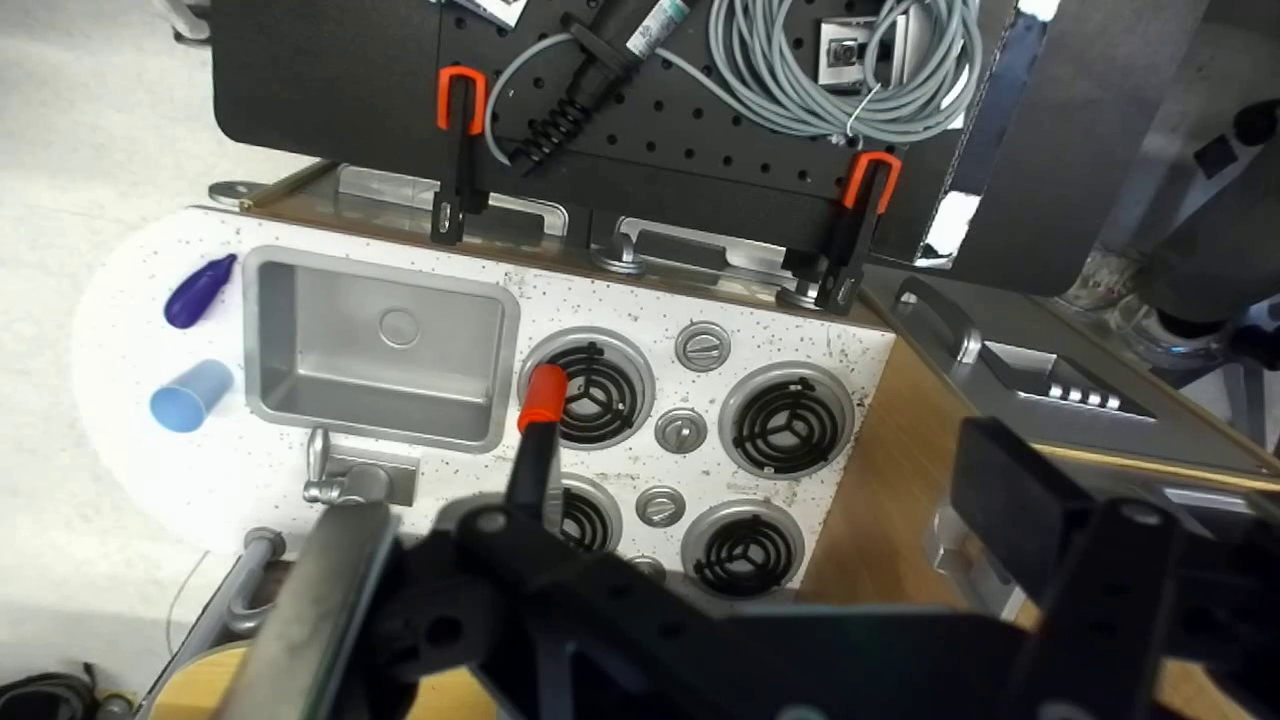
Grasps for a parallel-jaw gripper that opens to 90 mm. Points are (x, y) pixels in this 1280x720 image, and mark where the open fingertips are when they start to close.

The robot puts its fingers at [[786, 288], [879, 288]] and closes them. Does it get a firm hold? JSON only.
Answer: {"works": true}

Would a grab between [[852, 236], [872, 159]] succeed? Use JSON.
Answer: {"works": false, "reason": "too_narrow"}

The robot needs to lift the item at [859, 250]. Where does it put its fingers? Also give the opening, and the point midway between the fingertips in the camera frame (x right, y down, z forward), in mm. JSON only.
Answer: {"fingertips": [[822, 223], [881, 240]], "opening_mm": 41, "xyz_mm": [140, -86, 486]}

